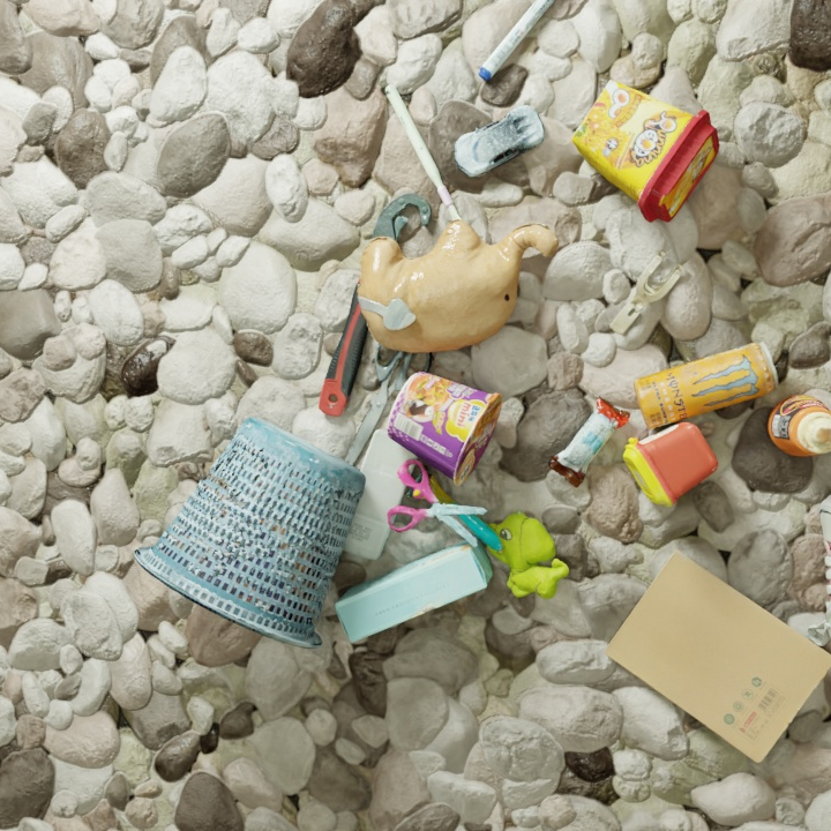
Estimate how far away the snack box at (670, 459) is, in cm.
114.8
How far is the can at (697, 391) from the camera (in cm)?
115.0
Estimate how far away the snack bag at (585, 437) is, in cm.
118.7
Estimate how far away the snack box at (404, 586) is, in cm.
120.3
